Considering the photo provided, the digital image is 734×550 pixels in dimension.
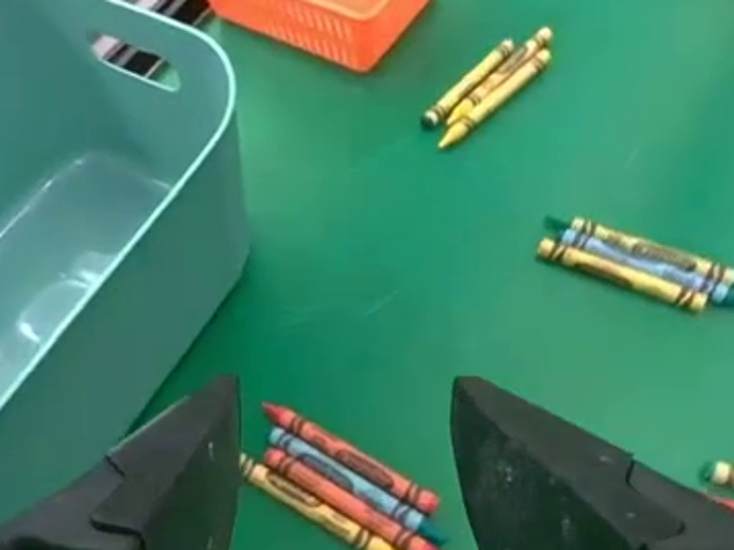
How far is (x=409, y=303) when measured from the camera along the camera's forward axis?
1.124ft

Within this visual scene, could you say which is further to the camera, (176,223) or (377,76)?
(377,76)

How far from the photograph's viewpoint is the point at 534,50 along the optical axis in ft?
1.353

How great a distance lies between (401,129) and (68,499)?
357 mm

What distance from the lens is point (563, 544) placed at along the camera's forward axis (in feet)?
0.243

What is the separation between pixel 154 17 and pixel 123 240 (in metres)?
0.135

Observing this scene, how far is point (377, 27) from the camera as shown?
387mm

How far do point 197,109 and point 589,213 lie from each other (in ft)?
0.684

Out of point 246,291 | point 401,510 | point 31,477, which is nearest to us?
point 31,477

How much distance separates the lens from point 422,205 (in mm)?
371

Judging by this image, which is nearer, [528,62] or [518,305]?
[518,305]

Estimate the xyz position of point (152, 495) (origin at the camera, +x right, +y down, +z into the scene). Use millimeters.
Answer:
(-21, 22, 63)

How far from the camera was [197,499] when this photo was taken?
72 mm

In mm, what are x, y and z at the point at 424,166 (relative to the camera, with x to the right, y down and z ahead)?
(31, -61, 384)

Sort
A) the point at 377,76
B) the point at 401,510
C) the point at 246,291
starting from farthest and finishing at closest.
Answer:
the point at 377,76, the point at 246,291, the point at 401,510

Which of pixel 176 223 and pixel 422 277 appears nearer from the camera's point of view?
pixel 176 223

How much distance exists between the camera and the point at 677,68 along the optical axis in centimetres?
40.7

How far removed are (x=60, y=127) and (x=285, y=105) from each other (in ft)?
0.447

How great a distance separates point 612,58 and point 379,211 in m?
0.172

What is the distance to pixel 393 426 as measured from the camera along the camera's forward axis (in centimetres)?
31.2

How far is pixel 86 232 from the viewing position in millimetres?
371

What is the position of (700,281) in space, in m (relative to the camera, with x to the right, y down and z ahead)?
(0.156, 0.003, 0.333)

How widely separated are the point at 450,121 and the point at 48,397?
0.268 meters
